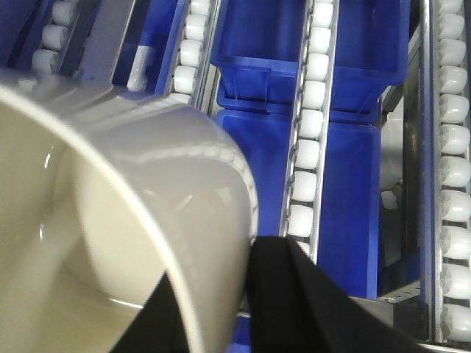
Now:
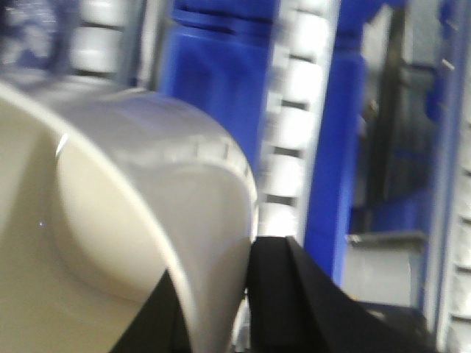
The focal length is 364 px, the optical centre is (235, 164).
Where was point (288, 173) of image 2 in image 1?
[307, 184]
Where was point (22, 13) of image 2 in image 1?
[134, 87]
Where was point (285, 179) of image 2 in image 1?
[305, 188]
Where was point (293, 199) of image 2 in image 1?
[312, 203]
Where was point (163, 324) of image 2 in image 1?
on the gripper
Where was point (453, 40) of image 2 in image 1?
[427, 97]
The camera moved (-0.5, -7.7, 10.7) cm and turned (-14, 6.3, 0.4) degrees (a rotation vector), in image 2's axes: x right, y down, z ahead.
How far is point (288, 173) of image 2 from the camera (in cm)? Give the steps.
In image 1: (307, 184)
Lens distortion: small
Without the rotation = (307, 184) rotated by (14, -6.3, -0.4) degrees = (267, 94)
Disparity in y = 94 - 173 = -79 px
Pixels from centre = 94 - 164 = -70 px
Depth = (focal length * move down - pixels from centre * move ahead) / disparity = (364 * (-7.7) - (-70) * 10.7) / (-79) = (-2802.8 - (-749)) / (-79) = -2053.8 / (-79) = 26.0 cm
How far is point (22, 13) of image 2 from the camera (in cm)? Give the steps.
In image 1: (134, 87)
Lens distortion: small
Without the rotation = (134, 87) rotated by (14, -6.3, -0.4) degrees = (77, -18)
Disparity in x = 77 - 22 = 55 px
Pixels from centre = 77 - 235 = -158 px
Depth = (focal length * move right - pixels from centre * move ahead) / disparity = (364 * (-0.5) - (-158) * 10.7) / 55 = (-182 - (-1690.6)) / 55 = 1508.6 / 55 = 27.4 cm
